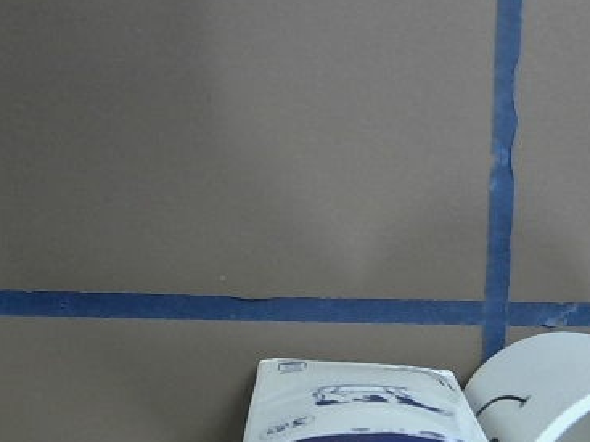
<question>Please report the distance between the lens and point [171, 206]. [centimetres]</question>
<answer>It's roughly 28.0 cm from the lens.</answer>
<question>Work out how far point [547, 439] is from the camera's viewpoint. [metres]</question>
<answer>It's about 0.197 m away.</answer>
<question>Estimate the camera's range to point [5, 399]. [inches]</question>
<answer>I'd estimate 11.0 in.</answer>
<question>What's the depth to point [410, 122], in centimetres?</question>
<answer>That's 28.2 cm.</answer>
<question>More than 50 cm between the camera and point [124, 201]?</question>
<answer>no</answer>
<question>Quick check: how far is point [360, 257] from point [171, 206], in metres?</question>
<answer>Best guess: 0.073 m.</answer>
